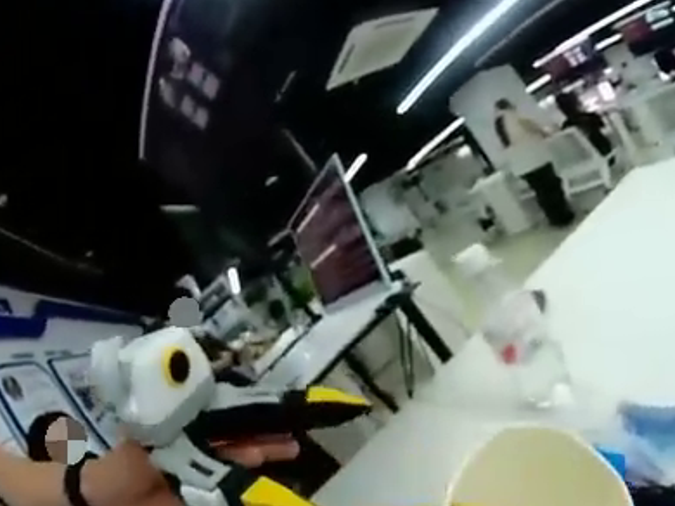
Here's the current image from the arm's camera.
<question>If you measured straight from the surface at (411, 461) to the surface at (217, 399) with a ruler, what would you get?</question>
<answer>They're about 262 mm apart.</answer>
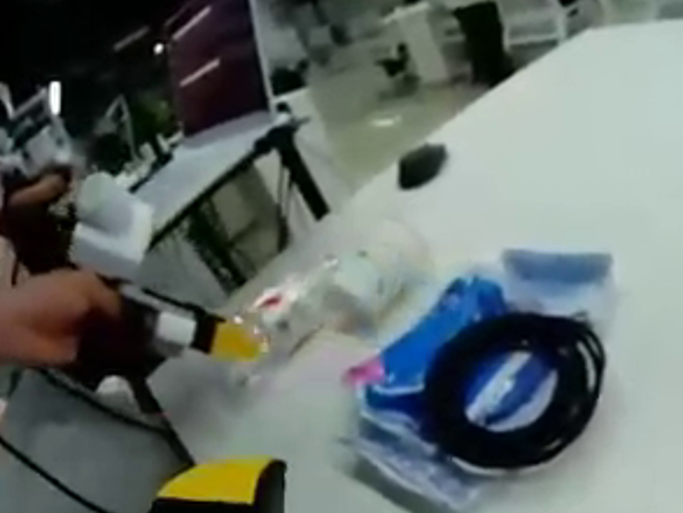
<question>If you measured straight from the surface at (175, 57) to the surface at (357, 129) with a ruler, what would you get?</question>
<answer>They're about 3173 mm apart.</answer>
